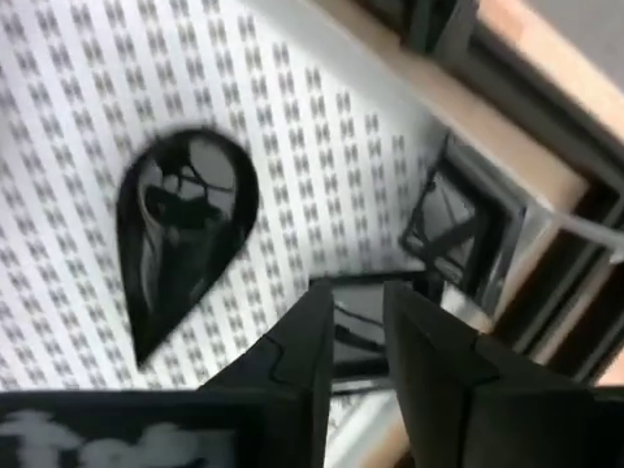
The z-distance from the camera to the spot at (334, 25) is 6.6 inches.
The z-distance from the camera to the spot at (479, 403) is 2.2 inches.
The z-distance from the camera to the spot at (196, 259) is 6.7 inches.
The z-distance from the camera to the spot at (326, 27) is 6.6 inches.
The z-distance from the camera to the spot at (51, 146) is 6.4 inches.
The z-distance from the camera to the spot at (352, 39) is 6.7 inches.
The depth of the spot at (495, 286) is 7.8 inches.
